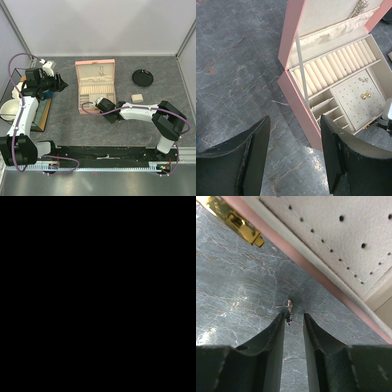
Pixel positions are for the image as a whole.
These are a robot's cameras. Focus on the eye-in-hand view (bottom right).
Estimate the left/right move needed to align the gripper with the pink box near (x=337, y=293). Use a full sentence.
The left-right offset of the pink box near (x=337, y=293) with respect to the end effector is 0.016 metres to the right.

